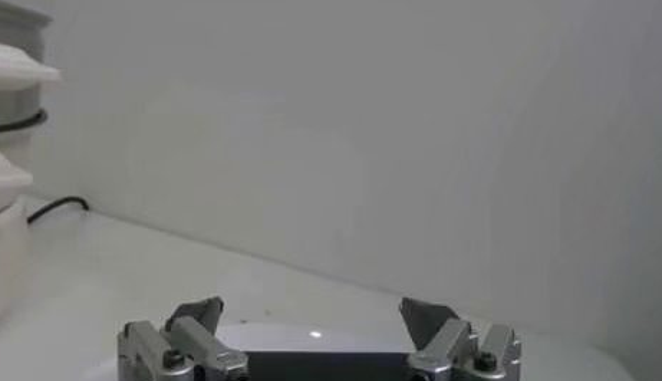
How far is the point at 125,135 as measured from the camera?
0.550 metres

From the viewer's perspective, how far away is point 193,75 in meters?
0.526

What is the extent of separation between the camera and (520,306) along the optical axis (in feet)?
1.686

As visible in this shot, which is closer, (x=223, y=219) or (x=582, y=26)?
(x=582, y=26)

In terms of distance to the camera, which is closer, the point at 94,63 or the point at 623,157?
the point at 623,157

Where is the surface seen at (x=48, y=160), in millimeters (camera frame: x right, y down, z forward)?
(-365, -39, 575)

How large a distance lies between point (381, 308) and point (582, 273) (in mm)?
207

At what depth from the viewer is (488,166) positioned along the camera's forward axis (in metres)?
0.491

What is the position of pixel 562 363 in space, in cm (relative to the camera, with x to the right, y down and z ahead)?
(22.1, 16.6, 46.8)

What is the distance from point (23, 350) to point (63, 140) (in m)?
0.338

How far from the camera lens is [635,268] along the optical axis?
19.24 inches

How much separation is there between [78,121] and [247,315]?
340 mm

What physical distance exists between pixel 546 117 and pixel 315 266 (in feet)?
0.931

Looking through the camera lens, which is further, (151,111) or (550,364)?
(151,111)

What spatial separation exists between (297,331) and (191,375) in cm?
24.1

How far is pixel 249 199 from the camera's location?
53.8cm

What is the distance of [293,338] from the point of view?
35.9cm

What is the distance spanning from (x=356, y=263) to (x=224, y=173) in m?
0.183

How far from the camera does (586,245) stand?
0.491 meters

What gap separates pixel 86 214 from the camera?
0.557m

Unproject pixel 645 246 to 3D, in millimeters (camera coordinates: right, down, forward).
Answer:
(306, 55, 483)
